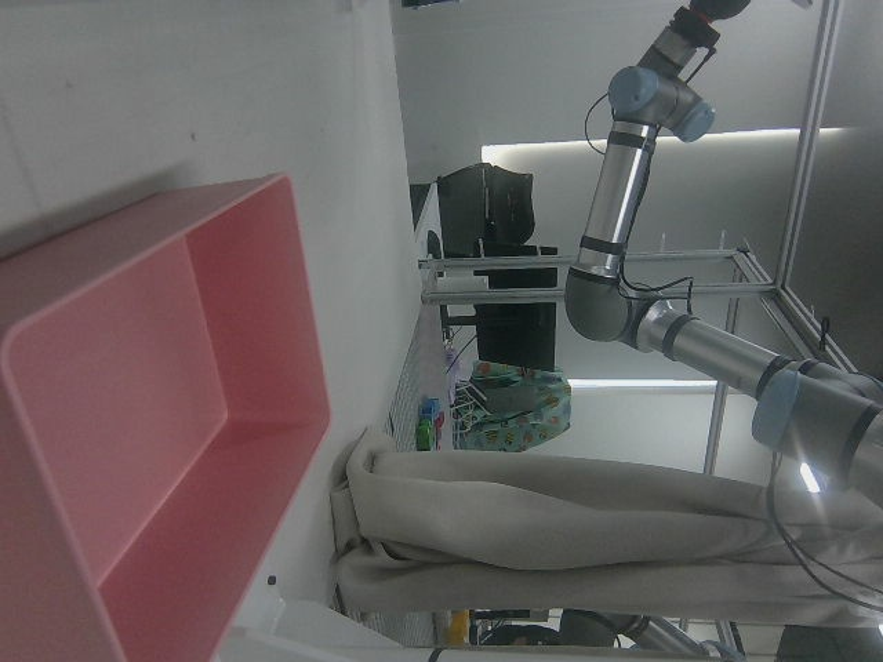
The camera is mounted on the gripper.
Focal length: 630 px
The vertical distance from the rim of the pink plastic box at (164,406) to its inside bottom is 9.9 centimetres.
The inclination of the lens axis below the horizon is 8°.
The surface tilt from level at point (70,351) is 1°.
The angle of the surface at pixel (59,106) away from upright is 90°.
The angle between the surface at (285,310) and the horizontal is 89°.
